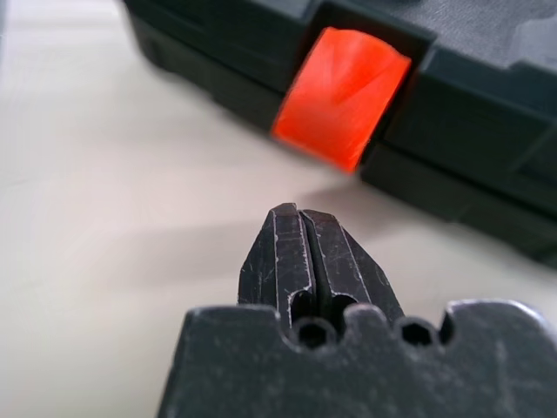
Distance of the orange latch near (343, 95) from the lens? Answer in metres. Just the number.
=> 0.095
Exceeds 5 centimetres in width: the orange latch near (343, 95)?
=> no
